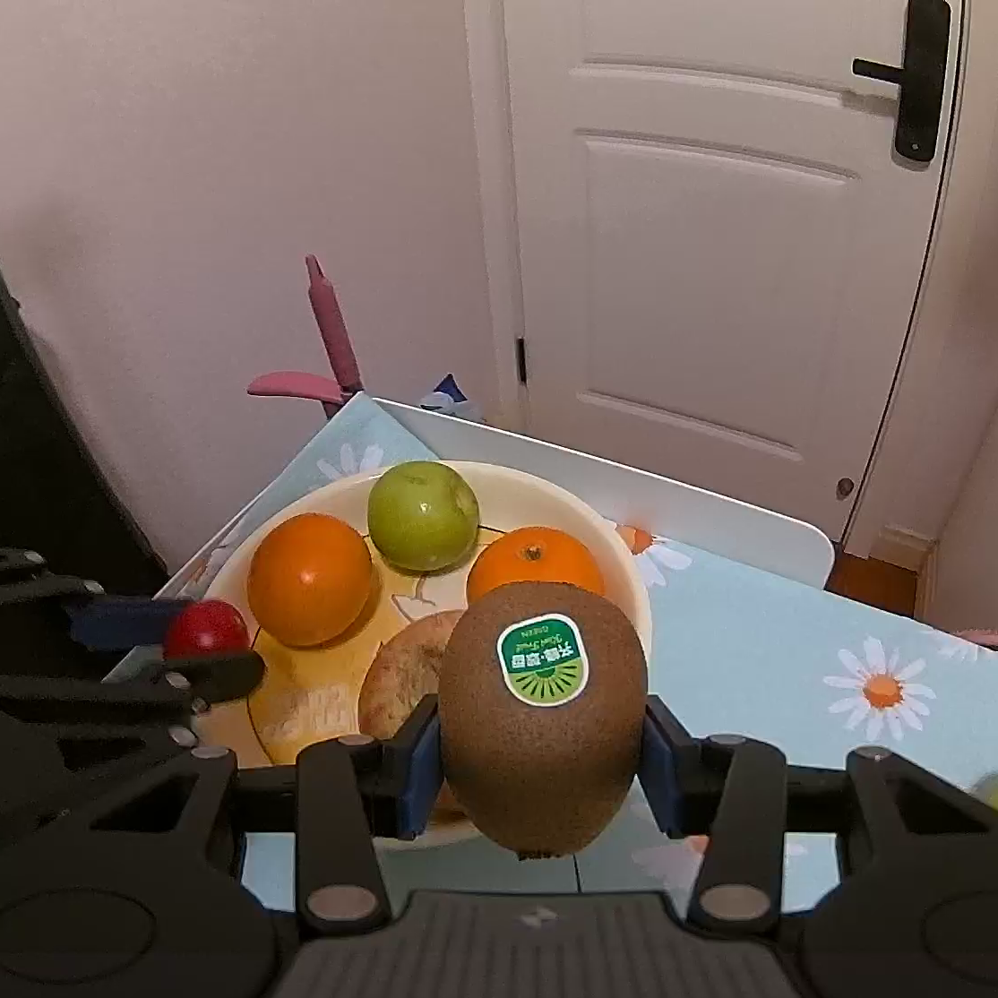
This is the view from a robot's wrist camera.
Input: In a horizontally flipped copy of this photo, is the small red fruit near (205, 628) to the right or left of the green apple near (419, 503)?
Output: right
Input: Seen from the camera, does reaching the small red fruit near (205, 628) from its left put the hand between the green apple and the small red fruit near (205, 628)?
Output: no
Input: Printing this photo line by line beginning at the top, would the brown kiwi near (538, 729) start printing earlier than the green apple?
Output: no
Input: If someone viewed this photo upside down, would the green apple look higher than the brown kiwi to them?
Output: no
